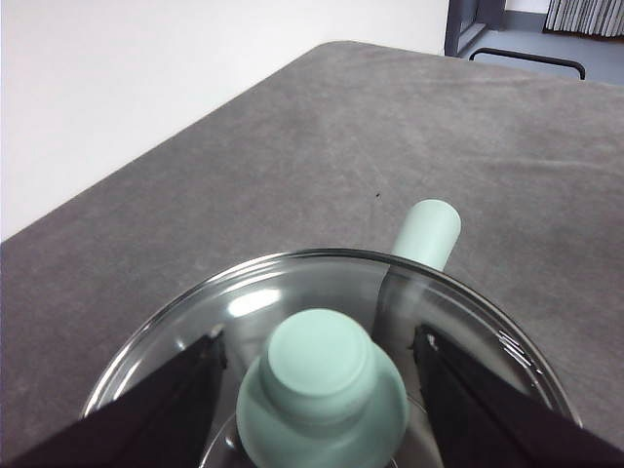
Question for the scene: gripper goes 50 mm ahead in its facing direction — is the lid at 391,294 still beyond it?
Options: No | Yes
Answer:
Yes
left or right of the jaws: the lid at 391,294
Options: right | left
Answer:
right
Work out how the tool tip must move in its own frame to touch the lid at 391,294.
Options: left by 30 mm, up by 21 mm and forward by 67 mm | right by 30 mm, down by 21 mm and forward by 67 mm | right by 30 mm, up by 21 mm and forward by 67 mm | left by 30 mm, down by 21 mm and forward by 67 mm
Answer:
right by 30 mm, down by 21 mm and forward by 67 mm
